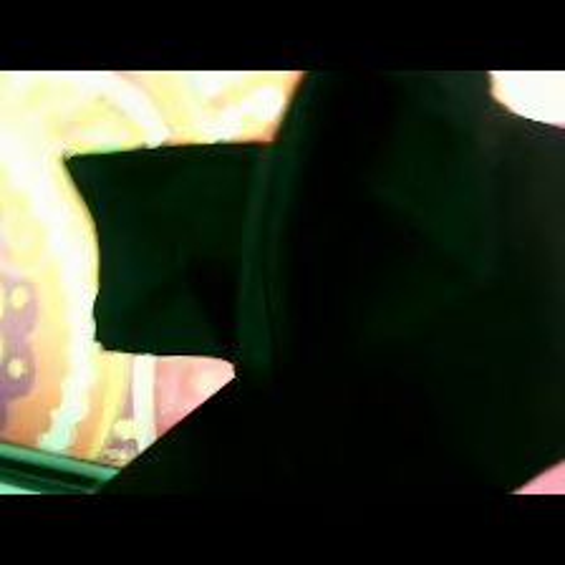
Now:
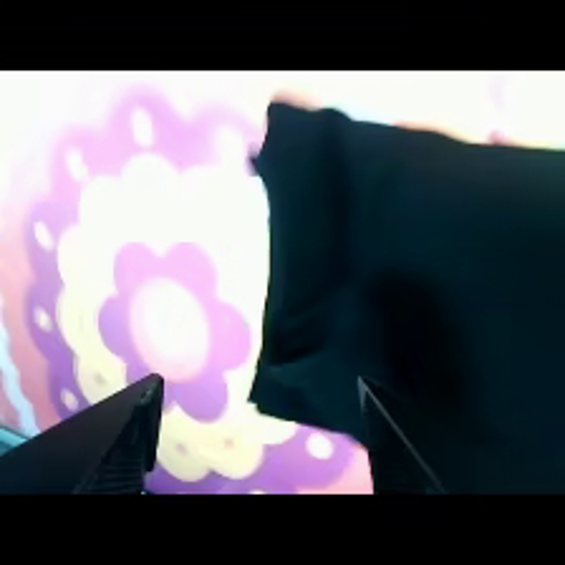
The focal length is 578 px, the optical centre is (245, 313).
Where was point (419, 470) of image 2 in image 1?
on the gripper
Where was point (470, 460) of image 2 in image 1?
on the gripper
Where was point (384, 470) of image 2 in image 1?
on the gripper
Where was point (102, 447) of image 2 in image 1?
on the gripper
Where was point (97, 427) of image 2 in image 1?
on the gripper
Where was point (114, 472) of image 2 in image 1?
on the gripper
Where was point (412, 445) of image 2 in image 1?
on the gripper
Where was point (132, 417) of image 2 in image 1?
on the gripper
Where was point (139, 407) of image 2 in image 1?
on the gripper
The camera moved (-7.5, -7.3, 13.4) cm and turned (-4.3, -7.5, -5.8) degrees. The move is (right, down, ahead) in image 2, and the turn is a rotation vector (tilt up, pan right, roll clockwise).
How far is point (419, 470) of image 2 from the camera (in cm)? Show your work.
Match in image 1: it moves with the camera, so can't triangulate
Depth ≈ 11.9 cm
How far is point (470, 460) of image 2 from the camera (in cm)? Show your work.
Match in image 1: it moves with the camera, so can't triangulate
Depth ≈ 11.4 cm
